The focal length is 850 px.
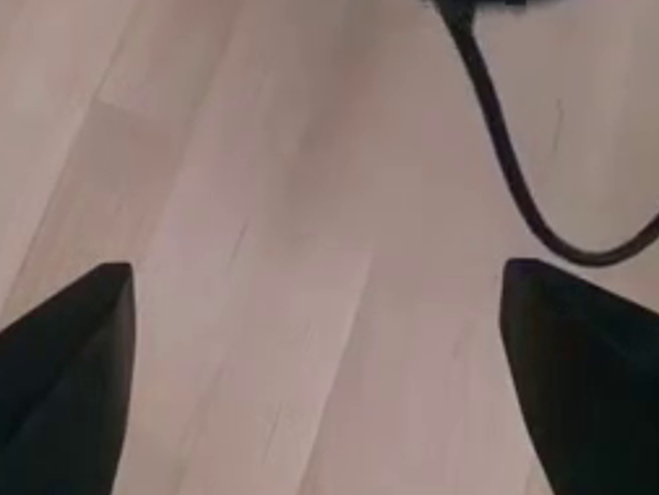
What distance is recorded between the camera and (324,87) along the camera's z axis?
393mm

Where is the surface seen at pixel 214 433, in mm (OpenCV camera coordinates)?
(-48, 76, 360)

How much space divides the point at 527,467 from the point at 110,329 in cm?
32.9

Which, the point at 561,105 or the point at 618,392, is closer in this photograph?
the point at 618,392

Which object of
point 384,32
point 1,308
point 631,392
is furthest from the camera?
point 384,32

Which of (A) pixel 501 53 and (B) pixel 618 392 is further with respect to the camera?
(A) pixel 501 53

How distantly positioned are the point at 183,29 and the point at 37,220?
0.356 ft

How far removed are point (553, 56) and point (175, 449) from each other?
0.255 meters

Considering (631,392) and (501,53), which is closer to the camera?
(631,392)

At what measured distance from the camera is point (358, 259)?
38.4 centimetres

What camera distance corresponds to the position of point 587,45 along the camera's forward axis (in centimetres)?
42.6

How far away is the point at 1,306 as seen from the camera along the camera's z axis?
0.349 metres

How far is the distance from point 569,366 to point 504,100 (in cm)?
32.8

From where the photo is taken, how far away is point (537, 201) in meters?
0.407

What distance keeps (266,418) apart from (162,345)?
5.3 cm

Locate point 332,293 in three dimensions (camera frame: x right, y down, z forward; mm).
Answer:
(0, 19, 379)

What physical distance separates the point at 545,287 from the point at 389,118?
11.81 inches

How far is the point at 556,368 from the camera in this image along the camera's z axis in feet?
0.333

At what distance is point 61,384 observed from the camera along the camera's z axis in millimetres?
73

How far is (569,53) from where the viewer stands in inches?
16.66

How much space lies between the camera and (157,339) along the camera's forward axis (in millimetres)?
360

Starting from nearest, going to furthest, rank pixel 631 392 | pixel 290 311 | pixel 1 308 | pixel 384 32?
pixel 631 392 < pixel 1 308 < pixel 290 311 < pixel 384 32

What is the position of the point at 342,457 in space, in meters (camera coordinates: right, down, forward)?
(0.004, 0.087, 0.370)
